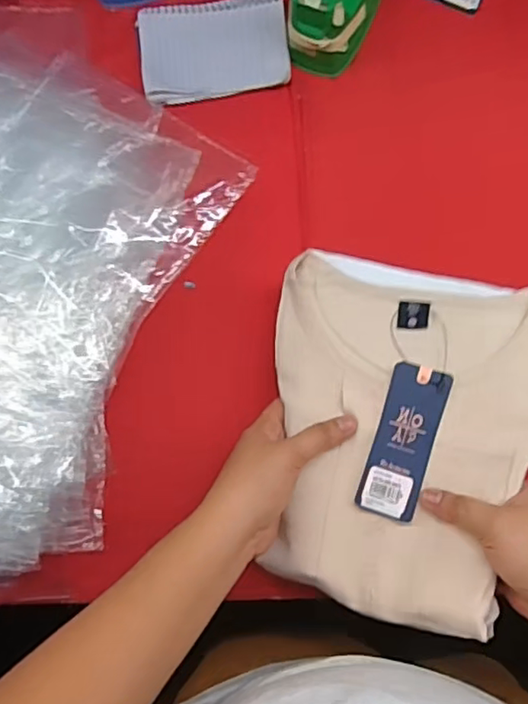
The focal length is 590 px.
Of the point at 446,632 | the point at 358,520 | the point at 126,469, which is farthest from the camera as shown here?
the point at 126,469

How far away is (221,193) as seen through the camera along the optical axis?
0.498 meters

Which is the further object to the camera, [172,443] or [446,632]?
[172,443]

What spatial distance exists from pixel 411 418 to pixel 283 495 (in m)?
0.118

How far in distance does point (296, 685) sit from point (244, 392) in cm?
26.1

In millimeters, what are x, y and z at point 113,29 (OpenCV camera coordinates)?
(-134, -291, 595)

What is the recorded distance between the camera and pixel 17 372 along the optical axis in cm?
54.4

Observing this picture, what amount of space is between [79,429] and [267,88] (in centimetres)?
35.3

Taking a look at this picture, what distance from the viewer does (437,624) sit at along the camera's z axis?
0.412m

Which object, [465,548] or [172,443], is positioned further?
[172,443]

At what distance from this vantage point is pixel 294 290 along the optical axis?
1.595 ft

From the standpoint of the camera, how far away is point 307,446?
0.438m

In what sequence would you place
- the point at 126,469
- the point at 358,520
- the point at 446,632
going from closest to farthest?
1. the point at 446,632
2. the point at 358,520
3. the point at 126,469

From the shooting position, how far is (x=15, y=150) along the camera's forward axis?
0.578m

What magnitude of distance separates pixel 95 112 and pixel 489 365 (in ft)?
1.359

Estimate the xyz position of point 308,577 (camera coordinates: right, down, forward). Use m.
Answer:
(0.038, 0.188, 0.466)

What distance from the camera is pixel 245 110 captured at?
0.576 meters

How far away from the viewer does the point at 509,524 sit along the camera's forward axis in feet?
1.262

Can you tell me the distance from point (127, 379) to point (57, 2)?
14.17 inches

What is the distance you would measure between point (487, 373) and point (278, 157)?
282 mm

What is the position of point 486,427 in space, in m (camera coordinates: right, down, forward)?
(0.170, 0.059, 0.431)

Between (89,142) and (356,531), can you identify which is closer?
(356,531)

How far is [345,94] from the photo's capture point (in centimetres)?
57.1
